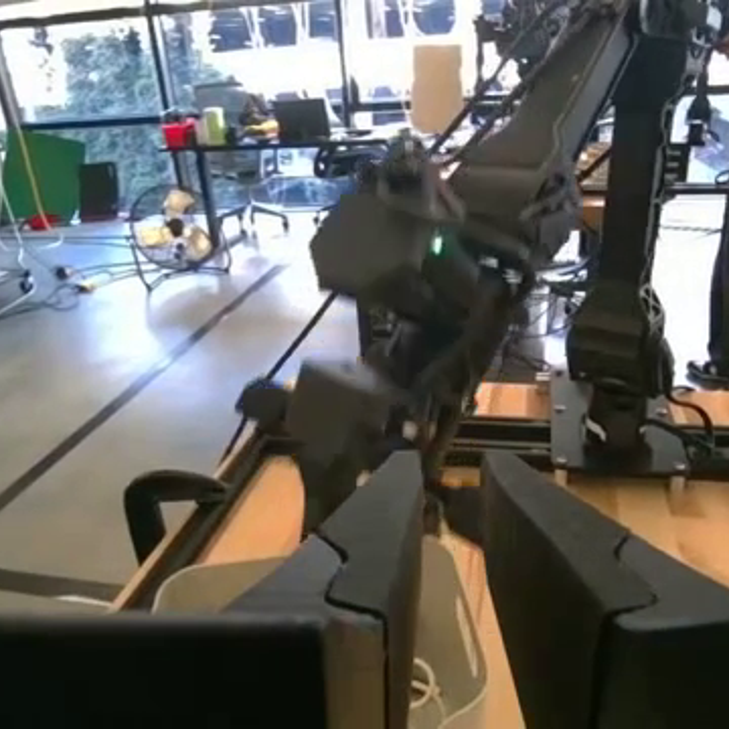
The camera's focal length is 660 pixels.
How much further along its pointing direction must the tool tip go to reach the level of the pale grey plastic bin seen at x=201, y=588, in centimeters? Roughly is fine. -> 26cm
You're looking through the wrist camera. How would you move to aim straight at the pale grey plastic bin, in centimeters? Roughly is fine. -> left by 14cm, down by 23cm
